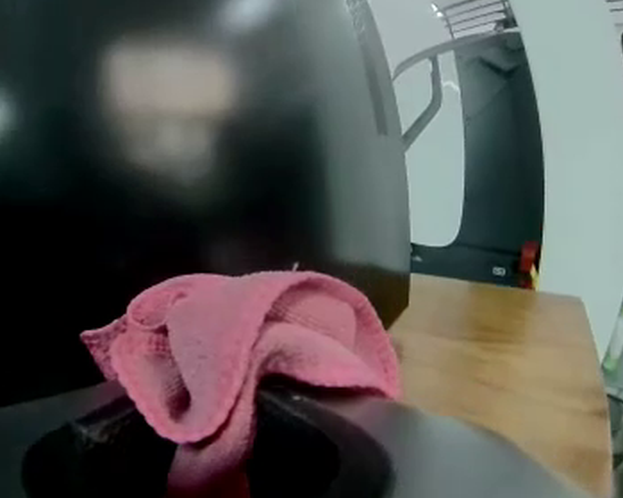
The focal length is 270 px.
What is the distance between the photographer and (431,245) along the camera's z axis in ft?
3.97

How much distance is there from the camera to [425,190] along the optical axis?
1.18 metres

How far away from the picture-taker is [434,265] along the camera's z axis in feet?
3.97

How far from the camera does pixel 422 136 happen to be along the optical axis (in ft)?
3.69

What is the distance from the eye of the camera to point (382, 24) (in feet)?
5.69

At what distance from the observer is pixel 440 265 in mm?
1195

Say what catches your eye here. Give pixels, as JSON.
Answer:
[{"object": "pink cloth", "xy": [240, 357]}]
